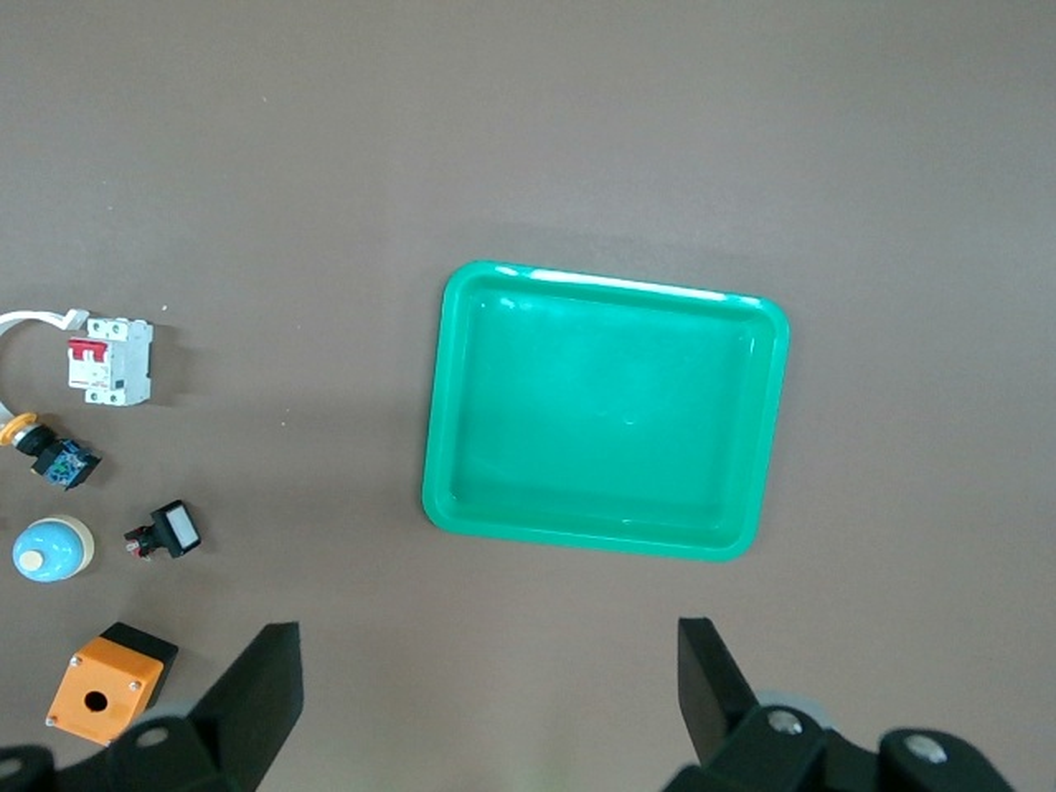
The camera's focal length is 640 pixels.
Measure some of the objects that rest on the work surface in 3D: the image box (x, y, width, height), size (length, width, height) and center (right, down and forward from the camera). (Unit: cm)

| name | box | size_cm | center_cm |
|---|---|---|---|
| white circuit breaker | [68, 317, 85, 89] | [7.8, 5.0, 6.8] | [-38.4, -3.4, 59.6] |
| green plastic tray | [422, 262, 367, 299] | [33.1, 26.3, 2.5] | [7.4, 1.8, 63.2] |

